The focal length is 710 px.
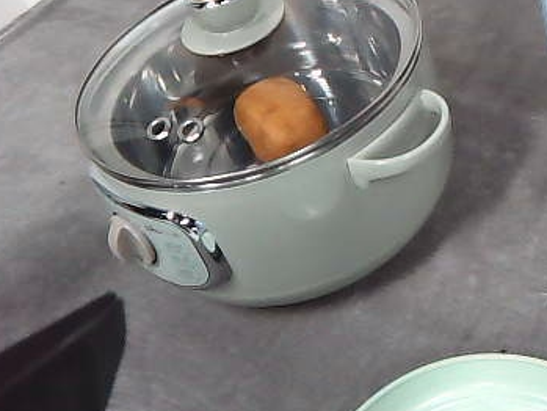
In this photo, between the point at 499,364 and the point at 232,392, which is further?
the point at 232,392

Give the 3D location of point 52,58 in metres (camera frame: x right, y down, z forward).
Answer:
(-0.255, -0.172, 0.860)

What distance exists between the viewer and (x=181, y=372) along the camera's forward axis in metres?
0.498

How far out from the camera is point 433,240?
1.635ft

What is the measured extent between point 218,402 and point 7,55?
59.6 centimetres

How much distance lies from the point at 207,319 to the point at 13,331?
15.8 centimetres

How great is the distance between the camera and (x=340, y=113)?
55.5cm

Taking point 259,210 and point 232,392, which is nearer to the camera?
point 259,210

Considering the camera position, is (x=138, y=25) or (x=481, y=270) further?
(x=138, y=25)

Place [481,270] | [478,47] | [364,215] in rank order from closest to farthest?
1. [364,215]
2. [481,270]
3. [478,47]

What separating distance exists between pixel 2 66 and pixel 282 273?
57.8cm

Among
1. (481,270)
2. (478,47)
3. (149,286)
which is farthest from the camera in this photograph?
(478,47)

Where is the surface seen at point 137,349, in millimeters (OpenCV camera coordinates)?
(-93, 99, 524)

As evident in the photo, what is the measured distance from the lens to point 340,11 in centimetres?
52.7

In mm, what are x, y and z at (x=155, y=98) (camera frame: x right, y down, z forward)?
(-86, -80, 535)

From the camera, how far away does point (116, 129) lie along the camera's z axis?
1.643 ft

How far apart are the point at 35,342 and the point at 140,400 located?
1.311ft

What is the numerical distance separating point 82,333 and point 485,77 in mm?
545

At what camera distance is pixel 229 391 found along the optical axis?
475mm

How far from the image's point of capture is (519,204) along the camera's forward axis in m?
0.494

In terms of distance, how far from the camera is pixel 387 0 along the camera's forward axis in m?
0.487

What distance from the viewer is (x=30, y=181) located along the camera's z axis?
703 mm

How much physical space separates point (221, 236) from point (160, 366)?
128 mm
